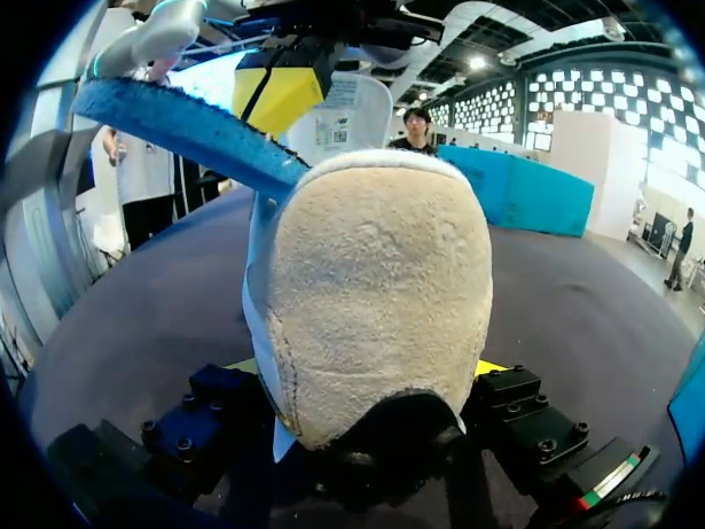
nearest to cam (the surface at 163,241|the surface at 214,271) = surface at 214,271
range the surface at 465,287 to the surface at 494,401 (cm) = 4.2
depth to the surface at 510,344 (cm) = 14.5
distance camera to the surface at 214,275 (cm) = 22.7
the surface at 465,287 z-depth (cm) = 5.4
